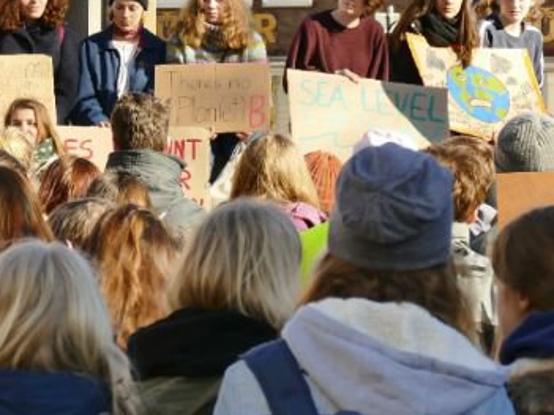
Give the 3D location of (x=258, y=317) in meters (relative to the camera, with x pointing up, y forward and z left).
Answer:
(-0.26, 5.17, 0.04)

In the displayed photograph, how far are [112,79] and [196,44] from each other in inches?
24.7

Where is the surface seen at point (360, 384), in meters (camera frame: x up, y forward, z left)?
(-0.34, 4.26, -0.16)

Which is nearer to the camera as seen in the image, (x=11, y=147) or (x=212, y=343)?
(x=212, y=343)

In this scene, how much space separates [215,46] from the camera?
12774 millimetres

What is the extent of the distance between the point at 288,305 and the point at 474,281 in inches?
84.4

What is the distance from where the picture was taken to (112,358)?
4.59 meters

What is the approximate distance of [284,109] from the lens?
128 feet

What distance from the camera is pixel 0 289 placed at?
4.57 metres

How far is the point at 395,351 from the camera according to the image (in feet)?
14.0

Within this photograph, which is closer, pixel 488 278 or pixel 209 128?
pixel 488 278

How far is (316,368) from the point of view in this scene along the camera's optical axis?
14.1 ft

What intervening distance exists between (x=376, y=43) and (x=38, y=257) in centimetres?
843

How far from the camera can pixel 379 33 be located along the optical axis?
1287 cm

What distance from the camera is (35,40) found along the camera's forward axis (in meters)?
13.1

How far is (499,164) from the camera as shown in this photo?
892cm

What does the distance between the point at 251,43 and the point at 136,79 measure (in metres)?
0.73

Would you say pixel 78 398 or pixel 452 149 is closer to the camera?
pixel 78 398

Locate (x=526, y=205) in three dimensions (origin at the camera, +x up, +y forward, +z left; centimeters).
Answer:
(1, 827, -92)

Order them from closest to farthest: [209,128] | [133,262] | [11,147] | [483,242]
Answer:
[133,262] → [483,242] → [11,147] → [209,128]

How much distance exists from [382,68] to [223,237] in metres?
7.70

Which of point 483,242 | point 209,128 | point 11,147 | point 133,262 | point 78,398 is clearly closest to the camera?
point 78,398

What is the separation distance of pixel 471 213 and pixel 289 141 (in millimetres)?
786
